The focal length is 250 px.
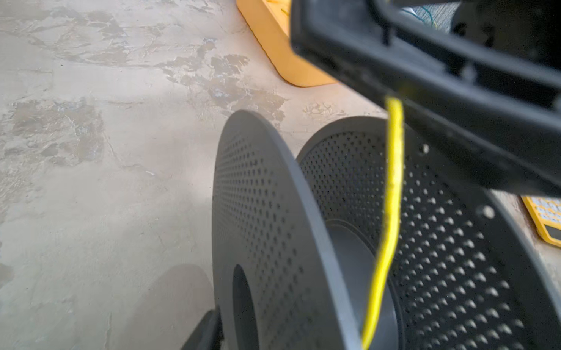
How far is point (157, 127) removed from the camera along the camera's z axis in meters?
0.285

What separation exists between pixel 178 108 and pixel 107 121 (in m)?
0.075

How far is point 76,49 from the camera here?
30.2 cm

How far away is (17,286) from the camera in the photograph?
183 mm

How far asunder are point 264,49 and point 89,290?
363 millimetres

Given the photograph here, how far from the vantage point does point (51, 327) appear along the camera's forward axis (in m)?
0.179

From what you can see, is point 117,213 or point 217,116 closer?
point 117,213

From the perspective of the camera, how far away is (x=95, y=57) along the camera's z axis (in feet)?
1.001

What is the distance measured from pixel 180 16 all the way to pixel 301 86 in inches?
8.26

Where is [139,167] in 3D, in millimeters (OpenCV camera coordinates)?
(-144, -7, 257)

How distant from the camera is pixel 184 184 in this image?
0.263 meters

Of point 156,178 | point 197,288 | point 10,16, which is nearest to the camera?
point 197,288

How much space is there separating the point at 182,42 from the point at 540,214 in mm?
604

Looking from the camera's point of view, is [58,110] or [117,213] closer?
[117,213]

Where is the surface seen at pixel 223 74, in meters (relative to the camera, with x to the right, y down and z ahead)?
(-0.082, -0.133, 0.360)

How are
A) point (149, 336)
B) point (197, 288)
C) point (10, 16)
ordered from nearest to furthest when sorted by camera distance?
point (149, 336) → point (197, 288) → point (10, 16)

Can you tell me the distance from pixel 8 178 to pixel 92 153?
64 millimetres

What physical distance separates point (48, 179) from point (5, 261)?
0.227 feet

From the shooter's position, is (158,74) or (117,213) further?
(158,74)

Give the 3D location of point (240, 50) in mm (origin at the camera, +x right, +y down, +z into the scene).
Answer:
(-63, -180, 397)

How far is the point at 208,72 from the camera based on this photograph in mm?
353

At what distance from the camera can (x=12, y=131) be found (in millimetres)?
235

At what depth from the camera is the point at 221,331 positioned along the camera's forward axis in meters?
0.085
